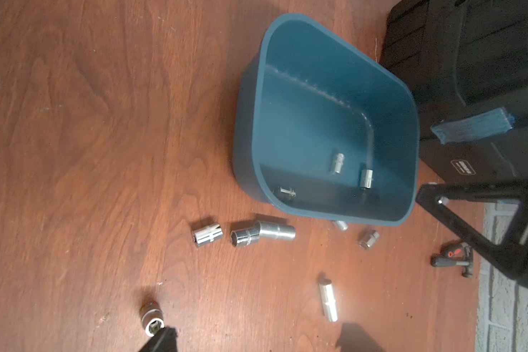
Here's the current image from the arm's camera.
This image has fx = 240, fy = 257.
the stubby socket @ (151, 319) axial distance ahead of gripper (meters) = 0.062
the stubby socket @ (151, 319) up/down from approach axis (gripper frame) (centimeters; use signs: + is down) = 7.7
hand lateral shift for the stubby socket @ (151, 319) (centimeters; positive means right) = -8.5
